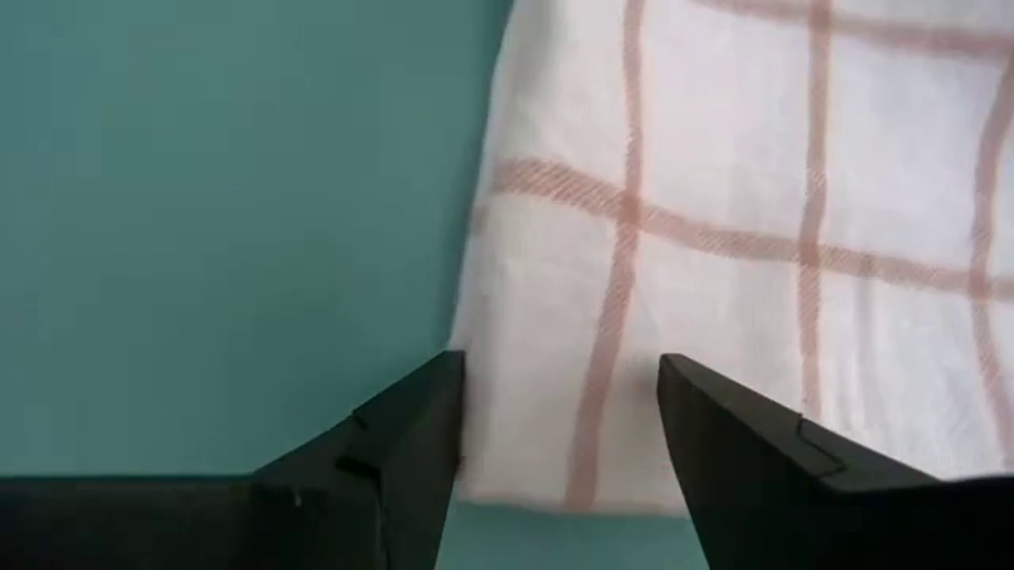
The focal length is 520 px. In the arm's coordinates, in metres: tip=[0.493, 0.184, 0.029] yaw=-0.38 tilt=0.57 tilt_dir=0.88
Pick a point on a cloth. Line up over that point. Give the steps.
Cloth: at (745, 214)
Where the gripper would land: (554, 375)
Offset right in the picture: about 0.052 m
Offset up in the picture: about 0.041 m
Picture right, in the arm's axes = (cos(yaw), sin(yaw)) = (cos(-0.38), sin(-0.38)) = (0.929, -0.371)
Picture up, in the arm's axes = (-sin(yaw), cos(yaw)) = (0.371, 0.929)
Move = offset right * picture right + offset up * picture up = 0.052 * (0.929, -0.371) + 0.041 * (0.371, 0.929) = (0.064, 0.019) m
Goal = tip + move = (0.493, 0.184) + (0.064, 0.019) = (0.557, 0.203) m
Length of the move = sqrt(0.064^2 + 0.019^2) = 0.067 m
Lined up to begin with (within 0.02 m)? 0.067 >= 0.02, so no
